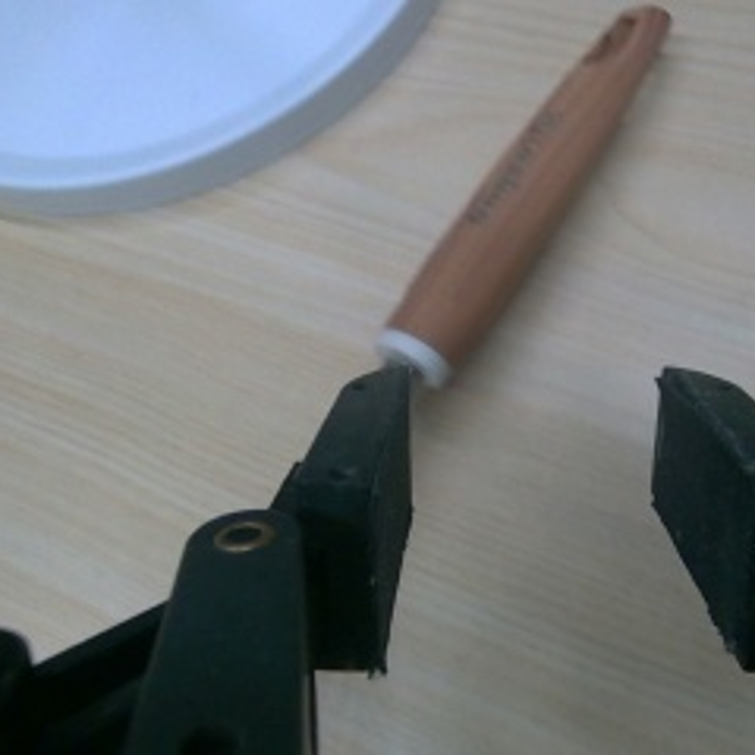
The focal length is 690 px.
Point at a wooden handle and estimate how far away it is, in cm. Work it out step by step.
Position in the image: (460, 290)
Edges: (494, 164), (565, 211)
Apparent span = sqrt((565 - 494)**2 + (211 - 164)**2) = 85 px
True span ~ 2.0 cm
Depth = focal length * true span / apparent span = 690 * 2.0 / 85 = 16.2 cm
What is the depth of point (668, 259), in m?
0.17
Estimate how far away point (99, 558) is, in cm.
16.5
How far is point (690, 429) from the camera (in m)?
0.09
